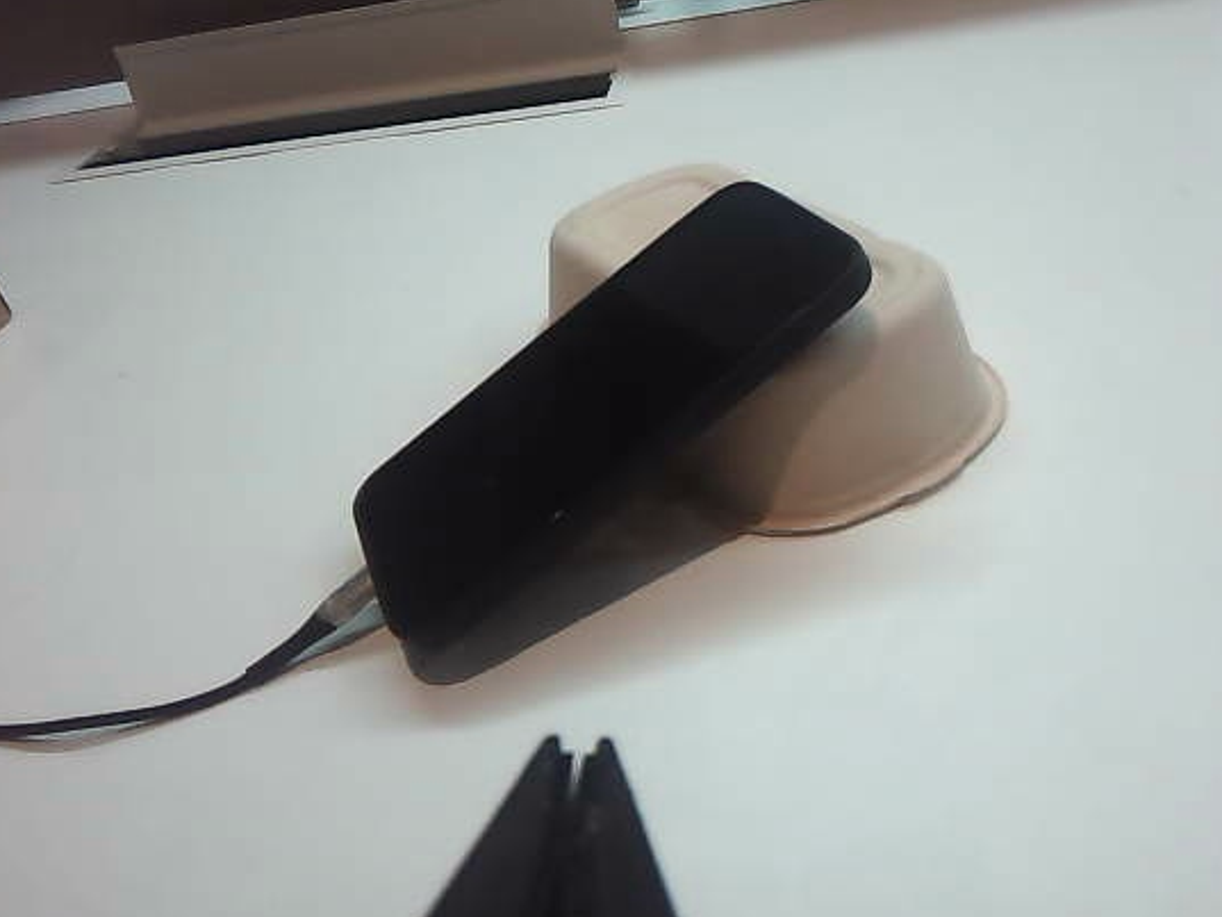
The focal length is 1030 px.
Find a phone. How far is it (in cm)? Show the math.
Position in the image: (469, 517)
Edges: (383, 610), (801, 207)
Size in the image = sqrt((801 - 383)**2 + (610 - 207)**2) = 581 px
Actual size ~ 16.3 cm
Distance from the camera = focal length * actual size / size in the image = 1030 * 16.3 / 581 = 28.9 cm
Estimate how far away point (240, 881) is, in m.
0.24
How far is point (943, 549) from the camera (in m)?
0.29
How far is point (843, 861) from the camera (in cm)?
22.0
